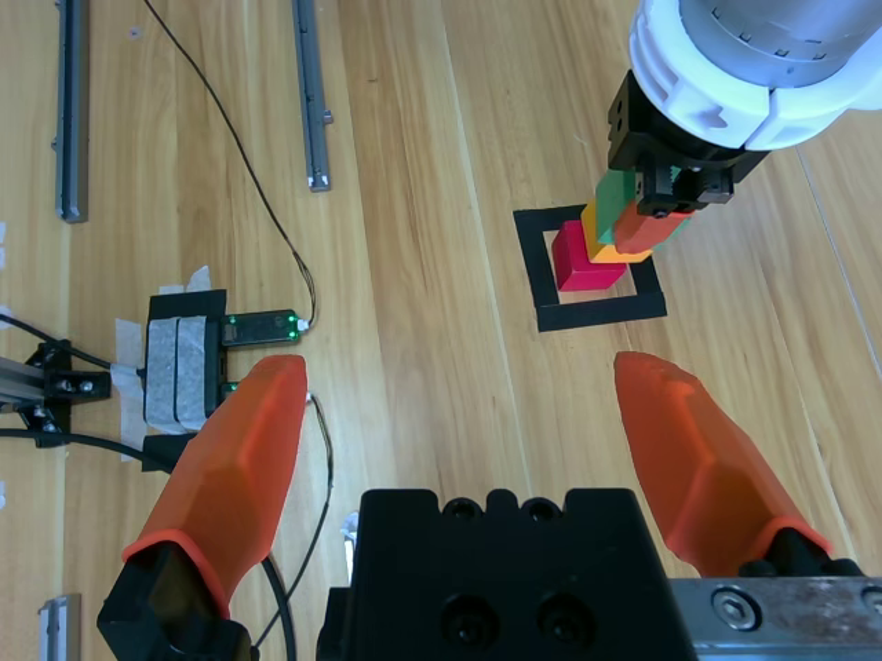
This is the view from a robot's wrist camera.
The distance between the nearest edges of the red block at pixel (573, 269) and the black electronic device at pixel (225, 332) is 18.9 centimeters.
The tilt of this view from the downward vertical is 16 degrees.
